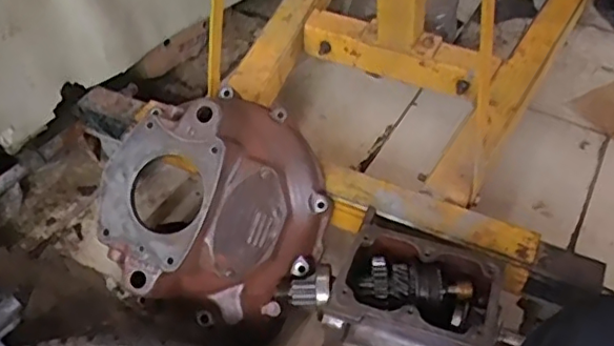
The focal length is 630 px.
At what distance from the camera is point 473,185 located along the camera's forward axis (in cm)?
96.9

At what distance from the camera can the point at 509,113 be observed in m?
1.109

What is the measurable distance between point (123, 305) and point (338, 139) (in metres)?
0.546

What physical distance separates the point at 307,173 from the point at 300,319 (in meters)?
0.241

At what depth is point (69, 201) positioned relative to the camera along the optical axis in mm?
1161

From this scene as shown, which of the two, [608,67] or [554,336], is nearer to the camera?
[554,336]

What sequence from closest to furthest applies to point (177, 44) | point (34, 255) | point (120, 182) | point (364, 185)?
point (120, 182) < point (364, 185) < point (34, 255) < point (177, 44)

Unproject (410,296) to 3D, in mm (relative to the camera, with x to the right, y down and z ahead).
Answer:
(136, 162, 834)

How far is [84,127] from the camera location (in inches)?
45.05

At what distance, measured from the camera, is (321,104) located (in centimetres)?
136.6

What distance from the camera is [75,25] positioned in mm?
1074

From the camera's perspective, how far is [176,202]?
113.6cm

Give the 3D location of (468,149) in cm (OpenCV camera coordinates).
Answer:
(24.7, -3.5, 96.9)

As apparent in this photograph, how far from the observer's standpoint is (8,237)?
1.095 metres

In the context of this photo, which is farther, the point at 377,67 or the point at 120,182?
the point at 377,67

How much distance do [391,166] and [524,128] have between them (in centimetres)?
28.3

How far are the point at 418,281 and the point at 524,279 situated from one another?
171 millimetres

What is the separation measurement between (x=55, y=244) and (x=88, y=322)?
0.197 m

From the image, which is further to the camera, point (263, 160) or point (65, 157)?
point (65, 157)

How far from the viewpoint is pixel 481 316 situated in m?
0.816

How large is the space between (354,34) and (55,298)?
0.725m

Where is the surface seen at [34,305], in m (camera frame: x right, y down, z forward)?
(-0.414, 0.201, 0.964)

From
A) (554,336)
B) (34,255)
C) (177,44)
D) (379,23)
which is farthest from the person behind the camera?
(177,44)
